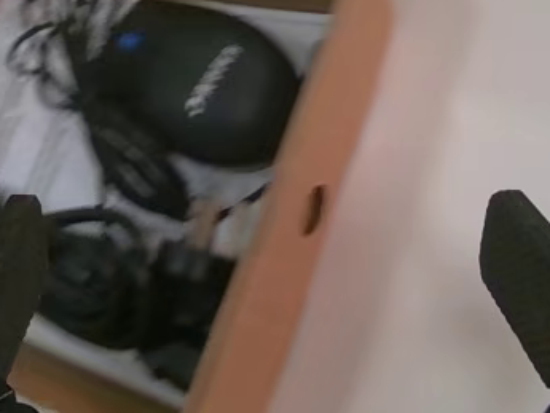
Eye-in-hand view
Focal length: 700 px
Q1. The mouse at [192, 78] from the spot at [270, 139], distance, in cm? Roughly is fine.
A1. A string stretched from the mouse at [192, 78] to the spot at [270, 139] would measure 4 cm.

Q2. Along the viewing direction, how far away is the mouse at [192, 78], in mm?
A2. Seen from the camera, the mouse at [192, 78] lies at a depth of 260 mm.

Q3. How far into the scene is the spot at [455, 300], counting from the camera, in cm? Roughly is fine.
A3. The spot at [455, 300] is at a depth of 24 cm.

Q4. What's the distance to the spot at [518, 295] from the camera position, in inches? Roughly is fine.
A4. From the viewpoint of this photo, the spot at [518, 295] is 5 in away.

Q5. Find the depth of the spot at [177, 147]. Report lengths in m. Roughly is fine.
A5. The distance from the camera to the spot at [177, 147] is 0.27 m.

